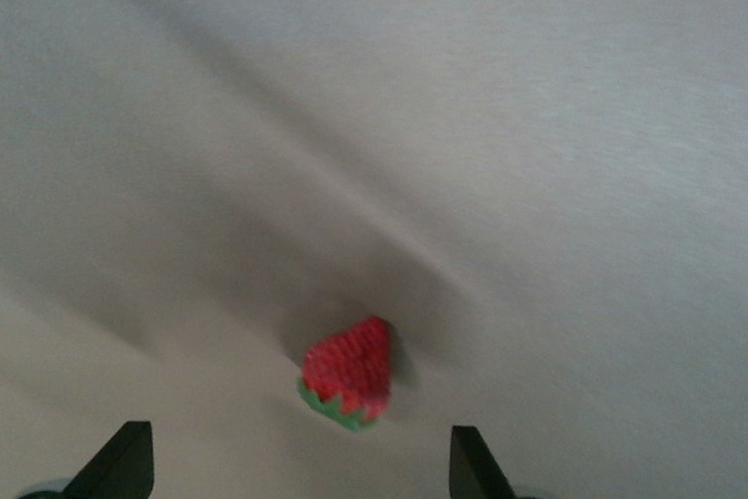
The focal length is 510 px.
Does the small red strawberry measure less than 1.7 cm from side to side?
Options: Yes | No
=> No
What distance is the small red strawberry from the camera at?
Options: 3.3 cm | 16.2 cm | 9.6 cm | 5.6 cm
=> 16.2 cm
